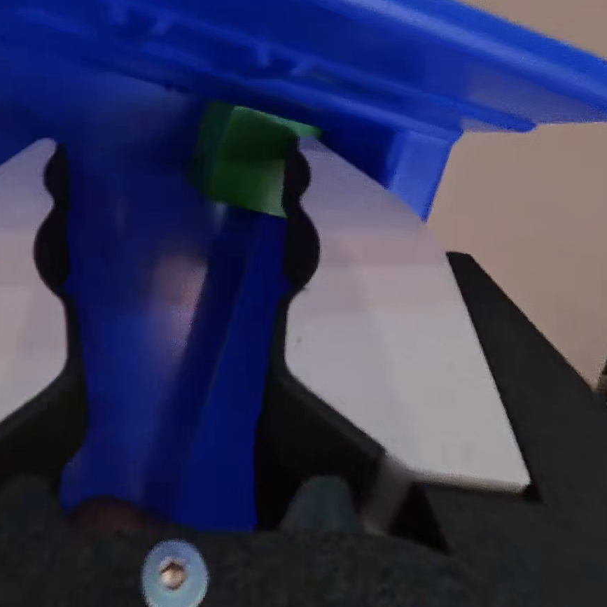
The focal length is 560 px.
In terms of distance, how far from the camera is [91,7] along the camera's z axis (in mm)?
76

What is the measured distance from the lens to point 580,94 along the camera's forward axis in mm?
79

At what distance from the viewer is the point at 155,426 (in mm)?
189

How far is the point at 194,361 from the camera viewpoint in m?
0.186

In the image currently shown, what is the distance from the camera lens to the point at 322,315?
8.4cm

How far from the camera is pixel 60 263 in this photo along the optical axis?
10.0 centimetres

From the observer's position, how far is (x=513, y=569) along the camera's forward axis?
6.5 cm
